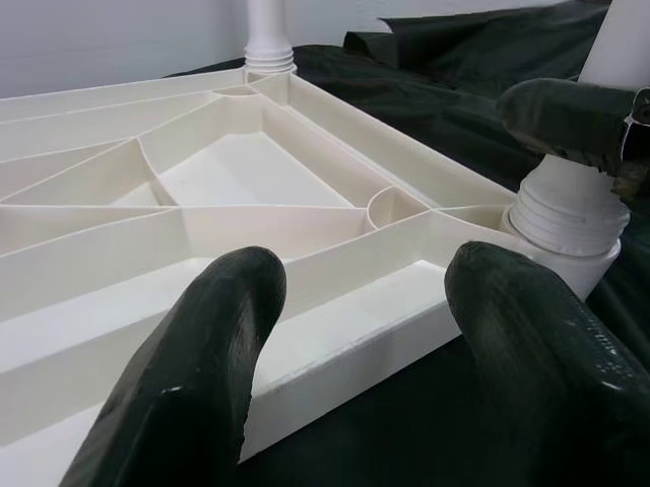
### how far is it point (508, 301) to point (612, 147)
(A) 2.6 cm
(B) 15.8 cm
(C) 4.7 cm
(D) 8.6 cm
(D) 8.6 cm

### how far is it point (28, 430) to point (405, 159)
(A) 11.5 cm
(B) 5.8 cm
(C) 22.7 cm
(C) 22.7 cm

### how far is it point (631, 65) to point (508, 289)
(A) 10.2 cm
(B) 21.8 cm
(A) 10.2 cm

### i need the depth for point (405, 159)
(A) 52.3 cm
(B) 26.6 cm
(B) 26.6 cm

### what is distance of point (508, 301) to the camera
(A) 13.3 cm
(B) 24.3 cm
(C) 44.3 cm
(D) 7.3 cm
(D) 7.3 cm

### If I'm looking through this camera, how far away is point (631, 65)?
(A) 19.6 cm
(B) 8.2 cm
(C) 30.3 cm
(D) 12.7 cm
(D) 12.7 cm

